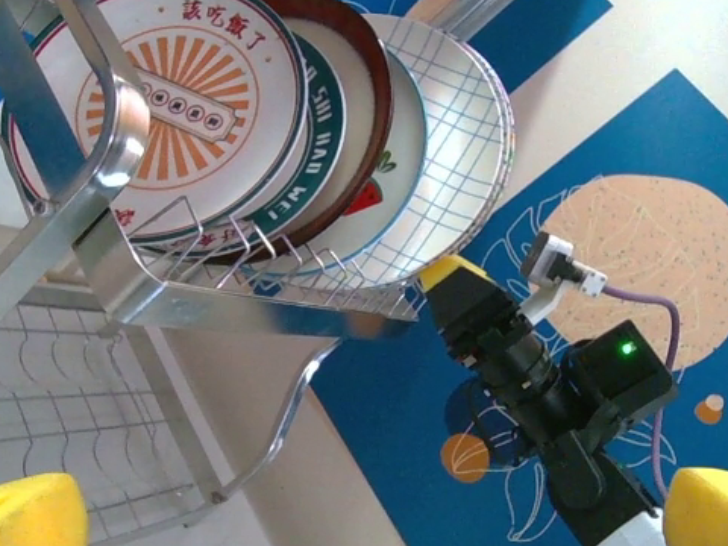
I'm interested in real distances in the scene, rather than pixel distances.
Prompt: What's the as-the-crow-flies distance from point (x=164, y=135) to point (x=12, y=156)? Roughly is fine. Say it as you would aloud.
Response: Three inches.

Prompt: What's the z-distance of point (x=294, y=223) from the camera? Roughly is fine. Say it as you would aloud.
Response: Fourteen inches.

Prompt: Camera distance of point (x=164, y=135)? Roughly is fine. Say it as you would aloud.
Response: Fourteen inches.

Prompt: What distance is point (x=59, y=540) from the camera at? Roughly is fine. Say it as you would aloud.
Response: Three inches.

Prompt: closer one? point (x=721, y=487) / point (x=437, y=528)
Response: Point (x=721, y=487).

Prompt: Check: point (x=12, y=156) nearer than 6 inches to camera? Write 1 for yes and 0 for no.
Response: 0

